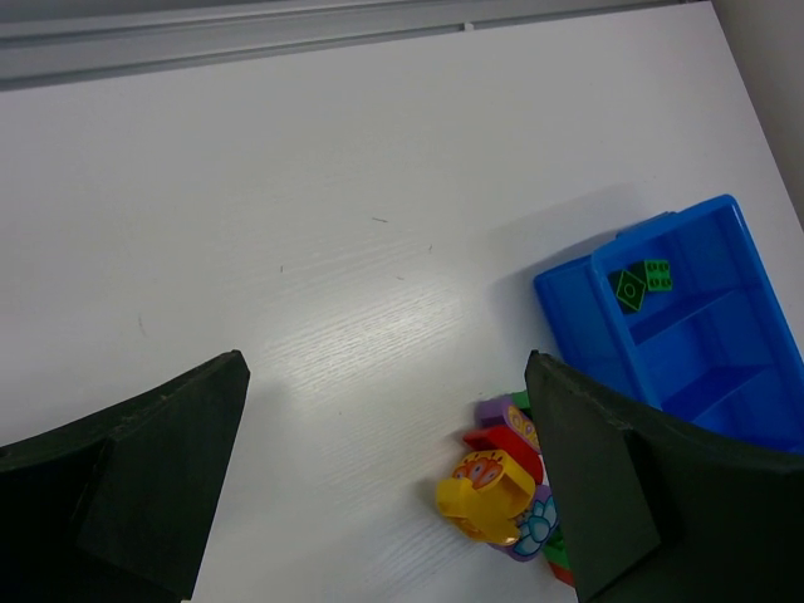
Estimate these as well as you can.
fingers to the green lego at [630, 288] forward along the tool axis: 23.0 centimetres
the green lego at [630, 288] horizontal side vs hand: right
